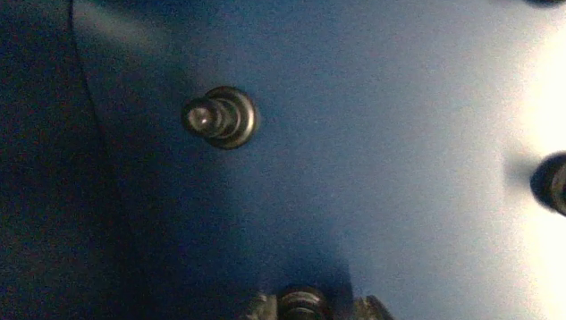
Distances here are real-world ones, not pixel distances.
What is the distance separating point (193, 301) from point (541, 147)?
9.8 centimetres

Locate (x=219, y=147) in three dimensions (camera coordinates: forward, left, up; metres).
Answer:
(0.096, 0.015, 0.003)

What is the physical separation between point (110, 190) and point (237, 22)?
55 mm

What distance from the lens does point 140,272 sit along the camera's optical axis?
0.354 feet

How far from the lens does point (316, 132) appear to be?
9.7cm

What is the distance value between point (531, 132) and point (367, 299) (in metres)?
0.056

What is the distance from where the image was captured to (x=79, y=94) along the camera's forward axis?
102mm

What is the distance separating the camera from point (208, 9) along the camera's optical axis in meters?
0.101

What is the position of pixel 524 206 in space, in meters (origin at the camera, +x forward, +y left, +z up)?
(0.091, -0.060, -0.012)

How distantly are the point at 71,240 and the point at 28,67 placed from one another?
0.040m

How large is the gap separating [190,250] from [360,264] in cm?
4.6

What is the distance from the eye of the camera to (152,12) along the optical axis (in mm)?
104

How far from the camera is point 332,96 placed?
96 mm

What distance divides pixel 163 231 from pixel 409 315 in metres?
0.070

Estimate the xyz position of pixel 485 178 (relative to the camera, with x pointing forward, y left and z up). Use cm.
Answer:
(9.2, -5.0, -0.4)

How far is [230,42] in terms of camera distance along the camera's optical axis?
0.331ft

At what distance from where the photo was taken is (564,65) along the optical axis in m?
0.087

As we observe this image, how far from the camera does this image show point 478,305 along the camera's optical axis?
95 millimetres
